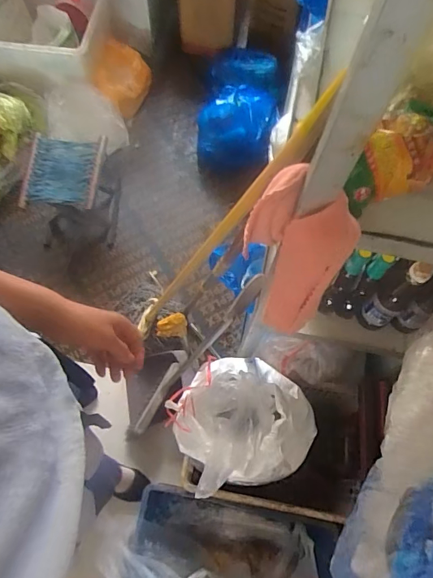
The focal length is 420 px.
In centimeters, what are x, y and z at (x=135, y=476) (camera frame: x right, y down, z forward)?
(-24.5, 56.9, 128.1)

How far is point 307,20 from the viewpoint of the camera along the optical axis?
3.742ft

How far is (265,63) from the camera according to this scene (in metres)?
1.757

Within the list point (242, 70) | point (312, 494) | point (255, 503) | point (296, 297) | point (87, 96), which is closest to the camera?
point (296, 297)

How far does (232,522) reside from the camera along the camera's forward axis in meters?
1.228

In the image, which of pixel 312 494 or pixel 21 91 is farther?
pixel 21 91

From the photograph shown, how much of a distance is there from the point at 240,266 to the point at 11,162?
3.129ft

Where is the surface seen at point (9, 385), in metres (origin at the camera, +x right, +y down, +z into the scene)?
(-0.157, 0.073, 0.319)

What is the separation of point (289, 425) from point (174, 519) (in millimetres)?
500

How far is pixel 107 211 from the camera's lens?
1.644m

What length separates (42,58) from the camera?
148.9 cm

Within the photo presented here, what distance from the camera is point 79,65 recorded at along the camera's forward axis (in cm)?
151.8

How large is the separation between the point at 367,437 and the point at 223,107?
122.4 cm

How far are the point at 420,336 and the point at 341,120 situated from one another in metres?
0.474

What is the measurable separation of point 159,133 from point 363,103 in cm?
163.0

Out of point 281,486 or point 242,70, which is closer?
point 281,486

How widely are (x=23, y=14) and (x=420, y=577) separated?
1863 millimetres

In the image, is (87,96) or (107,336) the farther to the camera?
(87,96)

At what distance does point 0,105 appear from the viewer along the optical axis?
1.471 metres

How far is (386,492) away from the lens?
588mm

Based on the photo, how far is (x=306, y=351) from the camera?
108.4cm

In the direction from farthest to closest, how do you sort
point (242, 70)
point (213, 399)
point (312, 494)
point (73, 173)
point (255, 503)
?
point (242, 70) > point (73, 173) > point (312, 494) > point (255, 503) > point (213, 399)

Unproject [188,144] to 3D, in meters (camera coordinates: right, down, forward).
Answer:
(-0.117, -0.602, 1.758)
